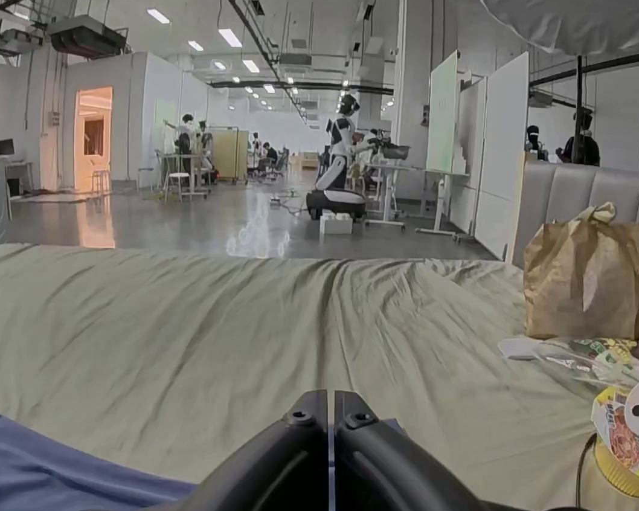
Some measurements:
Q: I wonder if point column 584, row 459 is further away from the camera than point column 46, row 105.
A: no
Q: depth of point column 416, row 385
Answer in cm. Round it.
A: 46 cm
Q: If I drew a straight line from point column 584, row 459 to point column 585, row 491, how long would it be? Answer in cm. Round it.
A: 5 cm
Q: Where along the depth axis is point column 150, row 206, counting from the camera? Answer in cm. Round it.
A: 483 cm
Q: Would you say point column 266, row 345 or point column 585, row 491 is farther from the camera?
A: point column 266, row 345
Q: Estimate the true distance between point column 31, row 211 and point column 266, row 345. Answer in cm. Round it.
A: 622 cm
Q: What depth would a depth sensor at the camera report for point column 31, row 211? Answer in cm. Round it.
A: 443 cm
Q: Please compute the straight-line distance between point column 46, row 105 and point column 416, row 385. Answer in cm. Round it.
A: 820 cm
